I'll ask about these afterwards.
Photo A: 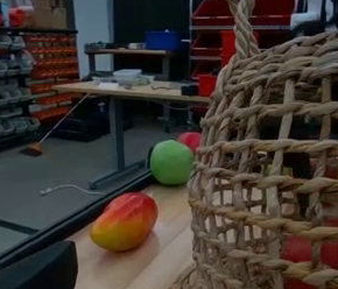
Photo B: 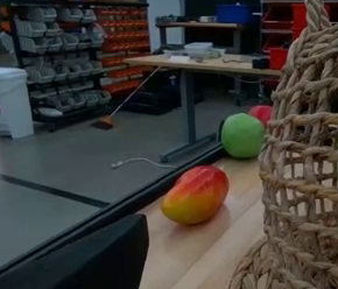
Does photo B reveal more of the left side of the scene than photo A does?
Yes.
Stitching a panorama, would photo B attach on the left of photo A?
Yes.
